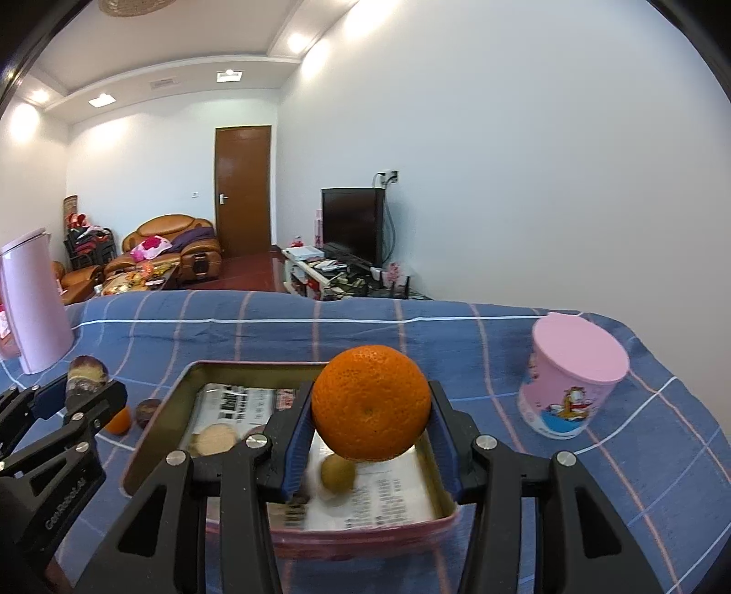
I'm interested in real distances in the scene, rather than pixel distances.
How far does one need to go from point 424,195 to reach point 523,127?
64.6 centimetres

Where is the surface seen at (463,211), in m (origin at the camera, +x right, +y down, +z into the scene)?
(0.420, -0.458, 1.141)

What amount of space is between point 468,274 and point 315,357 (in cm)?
105.8

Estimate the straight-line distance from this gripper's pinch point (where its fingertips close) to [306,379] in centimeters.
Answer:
12.8

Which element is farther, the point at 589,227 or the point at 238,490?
the point at 589,227

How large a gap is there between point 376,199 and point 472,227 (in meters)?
0.56

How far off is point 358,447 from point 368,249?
157.5 cm

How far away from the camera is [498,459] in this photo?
6.4 centimetres

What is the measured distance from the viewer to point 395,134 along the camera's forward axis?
1.40 metres

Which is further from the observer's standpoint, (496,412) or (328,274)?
(328,274)

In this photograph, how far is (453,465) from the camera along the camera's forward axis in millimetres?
67

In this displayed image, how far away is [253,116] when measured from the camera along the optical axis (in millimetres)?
3279

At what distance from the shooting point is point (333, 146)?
205.3cm

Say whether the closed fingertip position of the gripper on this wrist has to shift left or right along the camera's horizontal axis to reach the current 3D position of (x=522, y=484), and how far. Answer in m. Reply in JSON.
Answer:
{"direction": "right", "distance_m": 0.042}

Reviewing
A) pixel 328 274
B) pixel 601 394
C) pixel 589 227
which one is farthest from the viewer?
pixel 328 274

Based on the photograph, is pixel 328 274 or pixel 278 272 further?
pixel 278 272

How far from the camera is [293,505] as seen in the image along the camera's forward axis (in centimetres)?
15.1

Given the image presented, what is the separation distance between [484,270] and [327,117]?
205.7 centimetres

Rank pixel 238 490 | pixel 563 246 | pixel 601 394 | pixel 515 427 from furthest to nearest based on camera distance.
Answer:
pixel 563 246 > pixel 515 427 > pixel 601 394 > pixel 238 490

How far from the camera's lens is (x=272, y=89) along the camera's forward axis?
3.20m

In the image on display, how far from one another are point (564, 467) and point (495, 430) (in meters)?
0.18

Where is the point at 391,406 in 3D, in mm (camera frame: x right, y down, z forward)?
(8, 31, 90)

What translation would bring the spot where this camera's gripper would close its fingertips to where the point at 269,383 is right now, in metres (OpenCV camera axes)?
(-0.092, 0.027, 0.112)

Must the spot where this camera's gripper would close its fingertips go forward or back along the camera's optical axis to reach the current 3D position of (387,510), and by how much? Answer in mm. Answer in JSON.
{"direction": "forward", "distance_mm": 22}

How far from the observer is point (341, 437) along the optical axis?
0.09 meters

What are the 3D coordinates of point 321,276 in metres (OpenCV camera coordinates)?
(-0.288, -0.238, 1.705)

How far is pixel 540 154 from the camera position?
2.453ft
